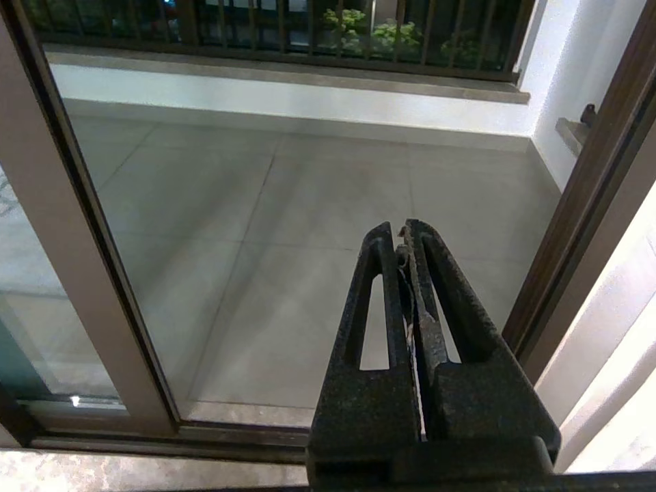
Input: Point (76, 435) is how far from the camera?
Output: 1.069 metres
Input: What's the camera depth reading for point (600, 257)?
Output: 0.561 metres
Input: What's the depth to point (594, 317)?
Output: 0.617 metres
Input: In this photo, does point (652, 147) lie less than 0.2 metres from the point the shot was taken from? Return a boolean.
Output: false
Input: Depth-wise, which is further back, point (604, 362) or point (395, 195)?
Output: point (395, 195)
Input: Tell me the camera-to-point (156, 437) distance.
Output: 1.058 metres
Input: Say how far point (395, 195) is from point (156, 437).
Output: 1.031 metres
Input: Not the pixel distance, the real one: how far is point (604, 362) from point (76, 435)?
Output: 1.123 metres
